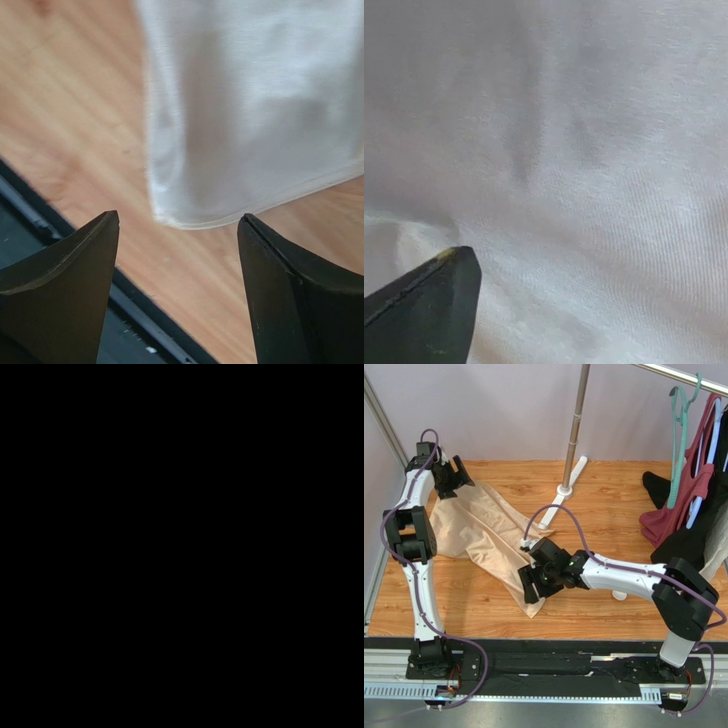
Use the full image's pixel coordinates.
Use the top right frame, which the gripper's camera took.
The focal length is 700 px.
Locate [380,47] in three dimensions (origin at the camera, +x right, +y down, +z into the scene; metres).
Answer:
(-0.036, -0.030, 0.163)

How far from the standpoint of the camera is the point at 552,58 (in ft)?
0.57

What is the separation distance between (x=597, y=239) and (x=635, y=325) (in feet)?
0.11

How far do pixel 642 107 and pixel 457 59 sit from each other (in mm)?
51

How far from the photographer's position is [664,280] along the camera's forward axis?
0.21 m

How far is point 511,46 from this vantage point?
0.561 feet

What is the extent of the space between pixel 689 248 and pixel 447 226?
72 mm

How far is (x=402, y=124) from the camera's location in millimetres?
170

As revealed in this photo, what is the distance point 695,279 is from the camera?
21.0cm

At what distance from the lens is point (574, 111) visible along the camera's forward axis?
181 mm

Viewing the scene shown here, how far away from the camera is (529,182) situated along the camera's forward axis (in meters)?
0.18

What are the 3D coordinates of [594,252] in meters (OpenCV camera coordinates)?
(0.014, 0.020, 0.195)

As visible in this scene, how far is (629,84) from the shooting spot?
184 mm

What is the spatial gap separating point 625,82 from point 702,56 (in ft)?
0.08
